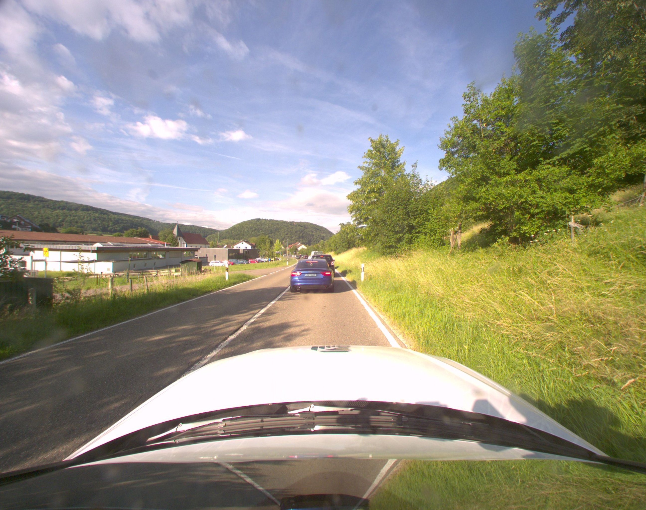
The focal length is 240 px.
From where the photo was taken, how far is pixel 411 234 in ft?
63.5

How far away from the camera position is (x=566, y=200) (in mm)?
7398

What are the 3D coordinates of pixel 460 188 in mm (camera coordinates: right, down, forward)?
(4590, -2205, 8309)

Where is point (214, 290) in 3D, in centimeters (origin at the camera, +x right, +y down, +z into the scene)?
(-494, 160, 1059)

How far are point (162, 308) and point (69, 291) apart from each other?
10.6 ft

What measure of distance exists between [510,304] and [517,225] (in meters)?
4.30

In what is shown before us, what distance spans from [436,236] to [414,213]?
2.59 metres

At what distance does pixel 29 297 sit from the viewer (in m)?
6.89

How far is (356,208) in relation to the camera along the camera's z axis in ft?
86.4

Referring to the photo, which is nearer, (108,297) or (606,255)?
(606,255)

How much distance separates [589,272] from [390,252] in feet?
53.3

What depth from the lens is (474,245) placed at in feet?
39.9

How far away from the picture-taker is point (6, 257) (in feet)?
16.1

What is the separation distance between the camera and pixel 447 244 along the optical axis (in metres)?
17.8

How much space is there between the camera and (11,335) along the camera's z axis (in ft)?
14.2

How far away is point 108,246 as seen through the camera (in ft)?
171

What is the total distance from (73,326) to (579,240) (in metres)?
12.2

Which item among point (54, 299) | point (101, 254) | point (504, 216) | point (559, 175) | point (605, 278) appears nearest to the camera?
point (605, 278)

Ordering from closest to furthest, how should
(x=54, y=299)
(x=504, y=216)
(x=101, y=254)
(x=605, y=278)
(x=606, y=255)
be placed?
(x=605, y=278), (x=606, y=255), (x=54, y=299), (x=504, y=216), (x=101, y=254)

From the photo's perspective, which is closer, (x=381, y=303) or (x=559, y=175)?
(x=381, y=303)

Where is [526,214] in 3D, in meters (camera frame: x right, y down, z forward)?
(7.19, -1.38, 8.72)

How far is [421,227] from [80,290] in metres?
19.2

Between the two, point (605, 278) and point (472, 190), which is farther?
point (472, 190)
